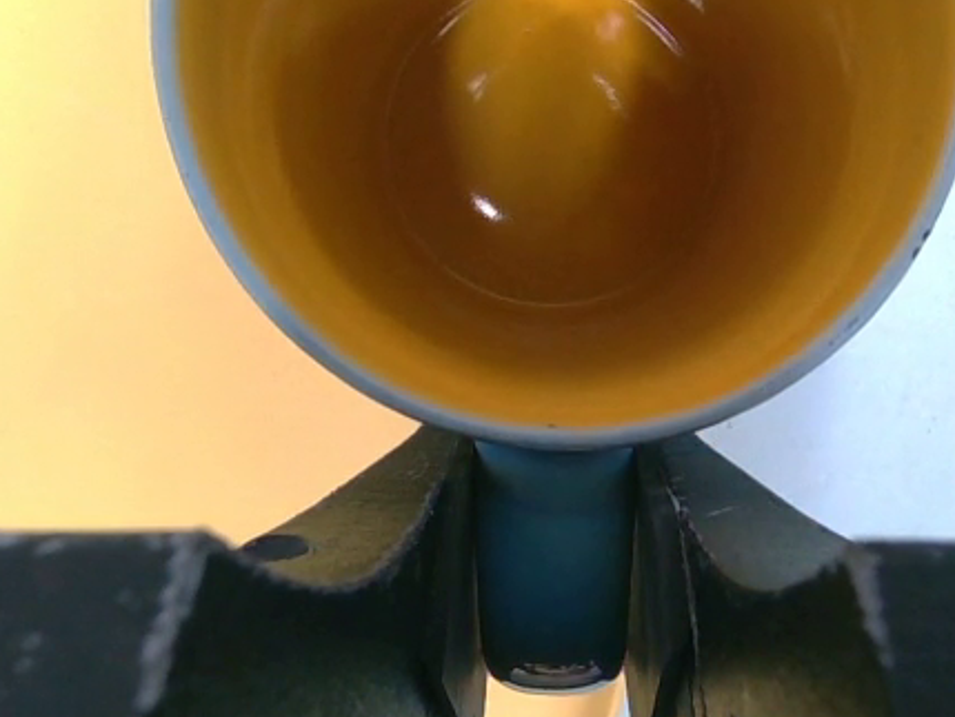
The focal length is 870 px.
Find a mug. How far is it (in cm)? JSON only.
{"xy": [565, 61], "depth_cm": 14.5}
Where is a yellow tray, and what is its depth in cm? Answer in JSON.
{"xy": [61, 362], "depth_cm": 21.6}
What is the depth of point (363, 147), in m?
0.136
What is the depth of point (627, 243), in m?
0.144
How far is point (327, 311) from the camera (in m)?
0.096
